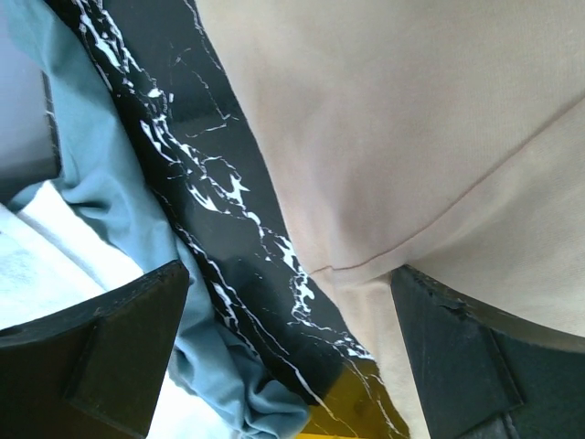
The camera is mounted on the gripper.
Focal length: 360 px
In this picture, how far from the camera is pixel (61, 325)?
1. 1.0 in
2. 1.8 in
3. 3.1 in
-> 3
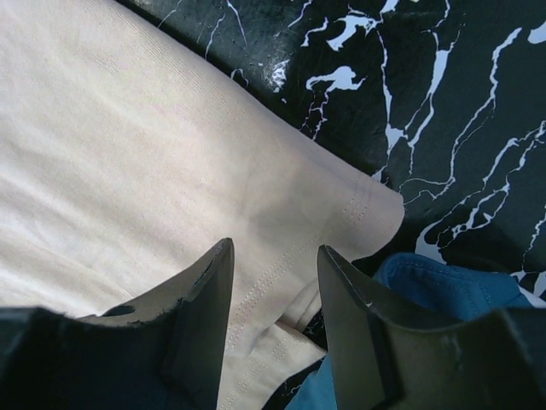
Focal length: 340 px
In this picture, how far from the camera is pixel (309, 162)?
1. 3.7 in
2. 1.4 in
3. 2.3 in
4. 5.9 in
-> 4
